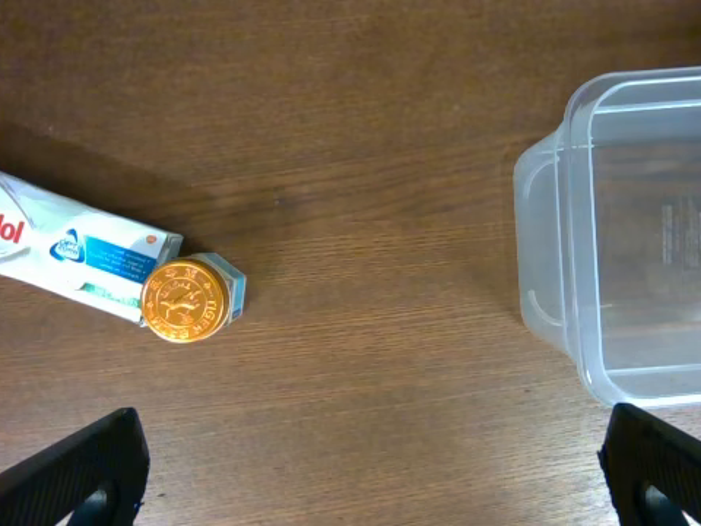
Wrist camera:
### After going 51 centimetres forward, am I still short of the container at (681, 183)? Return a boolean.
false

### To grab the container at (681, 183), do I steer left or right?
right

